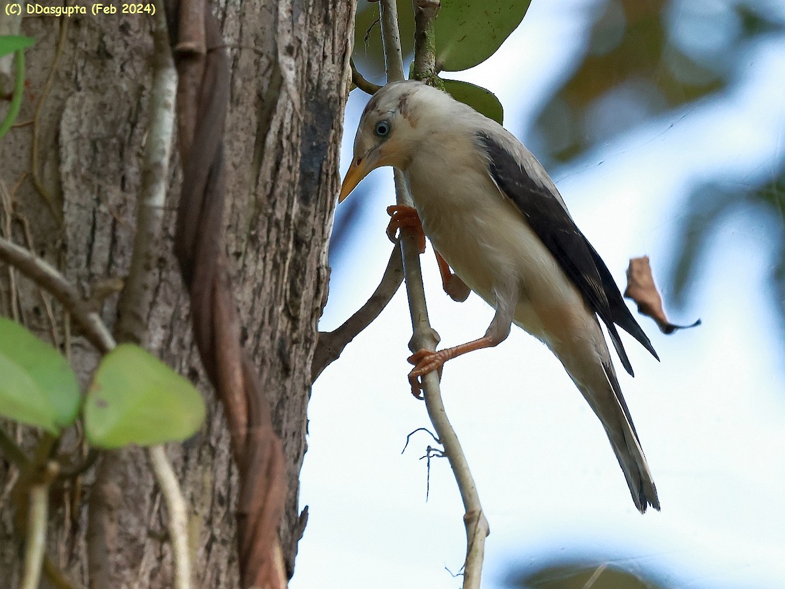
Input: Distance of the bird at (505, 247) relative to point (153, 505) (cm)? Use a full sentence.
Output: From point (153, 505) to the bird at (505, 247) it is 21.1 cm.
Input: whether the bird at (505, 247) is farther from the viewer than point (153, 505)
Output: yes
Input: Camera distance of point (288, 394) (cm)? Use a full sentence.
Output: The scene depth at point (288, 394) is 30.1 cm.
Input: Depth of point (332, 69) from the viewer (cm)? Use a full sentence.
Output: In this image, the depth of point (332, 69) is roughly 32.8 cm.
